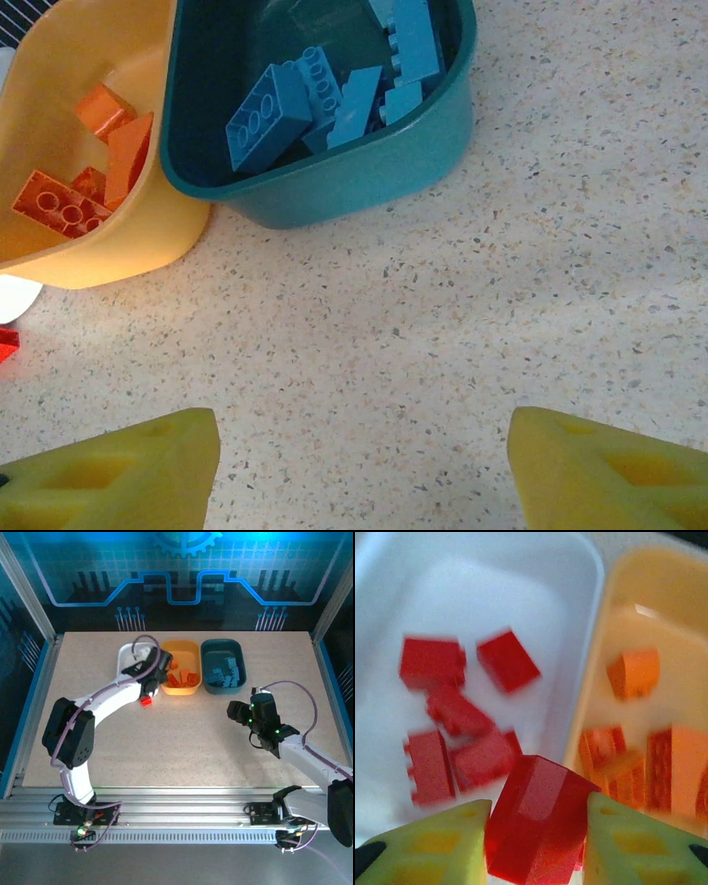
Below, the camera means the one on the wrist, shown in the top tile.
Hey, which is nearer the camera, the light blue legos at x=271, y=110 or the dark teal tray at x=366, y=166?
The dark teal tray
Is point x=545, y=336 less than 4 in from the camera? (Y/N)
N
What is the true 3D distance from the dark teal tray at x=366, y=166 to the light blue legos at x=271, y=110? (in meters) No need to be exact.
Approximately 0.08 m
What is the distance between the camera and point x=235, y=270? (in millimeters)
Approximately 263 mm
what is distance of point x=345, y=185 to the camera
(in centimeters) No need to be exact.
Approximately 20 cm
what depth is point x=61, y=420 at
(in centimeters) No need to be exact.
Approximately 28 cm
